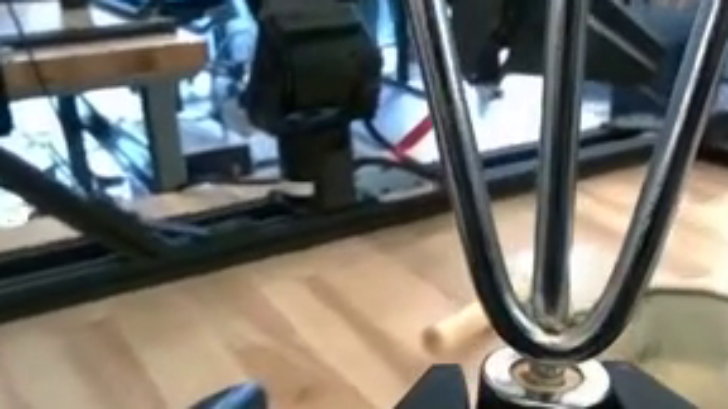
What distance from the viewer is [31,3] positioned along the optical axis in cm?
214.7

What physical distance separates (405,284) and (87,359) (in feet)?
0.650

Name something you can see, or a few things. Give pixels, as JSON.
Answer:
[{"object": "fork", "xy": [554, 97]}]

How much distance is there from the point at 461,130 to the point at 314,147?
0.523 meters

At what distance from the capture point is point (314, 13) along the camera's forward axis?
583 mm

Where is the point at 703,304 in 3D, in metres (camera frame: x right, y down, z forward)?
(0.091, 0.026, 0.210)

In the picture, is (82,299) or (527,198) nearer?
(82,299)

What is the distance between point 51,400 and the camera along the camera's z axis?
17.53 inches

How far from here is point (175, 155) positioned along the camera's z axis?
165.4cm

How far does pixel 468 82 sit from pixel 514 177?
0.970ft

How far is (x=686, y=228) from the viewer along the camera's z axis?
603 millimetres

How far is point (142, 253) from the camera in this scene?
1.855 feet

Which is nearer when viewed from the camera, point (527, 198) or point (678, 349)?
point (678, 349)

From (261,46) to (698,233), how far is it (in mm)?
344

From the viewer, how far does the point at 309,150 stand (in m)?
0.615

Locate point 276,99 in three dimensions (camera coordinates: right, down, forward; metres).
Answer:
(-0.058, -0.071, 0.586)

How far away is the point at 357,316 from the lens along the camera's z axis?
50.9cm

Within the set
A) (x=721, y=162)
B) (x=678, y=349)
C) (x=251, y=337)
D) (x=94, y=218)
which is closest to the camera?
(x=678, y=349)
